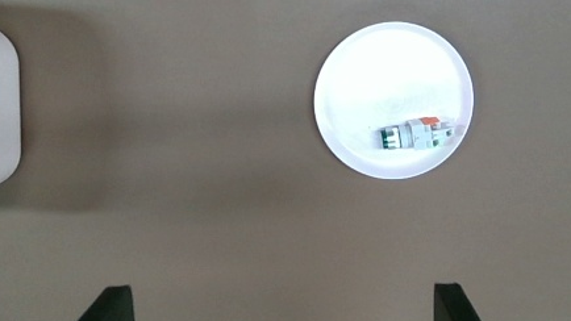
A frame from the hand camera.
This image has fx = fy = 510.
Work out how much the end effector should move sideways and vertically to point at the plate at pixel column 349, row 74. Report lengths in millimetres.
right 52 millimetres, up 48 millimetres

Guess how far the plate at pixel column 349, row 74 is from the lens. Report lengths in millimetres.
~597 millimetres

